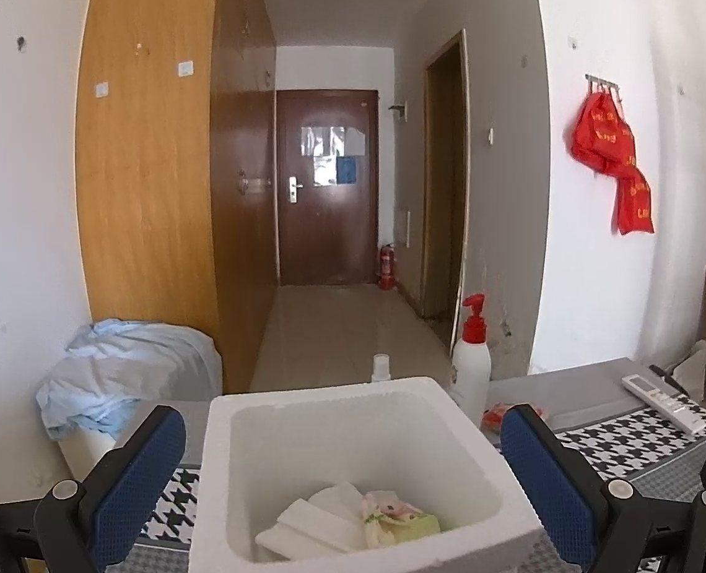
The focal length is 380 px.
- State how much farther from the camera the point at (620,221) is than the point at (226,564). (Unit: inches)
- 47.0 inches
- How far is the point at (164,516) located from the point at (620,221)? (Unit: inches)
- 69.2 inches
- From this vantage point, how far off is the point at (436,427)? (Unit: inches)
- 10.0 inches
- Between the point at (164,516) and the point at (177,36), which is nearer the lens?
- the point at (164,516)
- What's the depth of the point at (626,384) in this frame? (Unit: inches)
- 20.8 inches
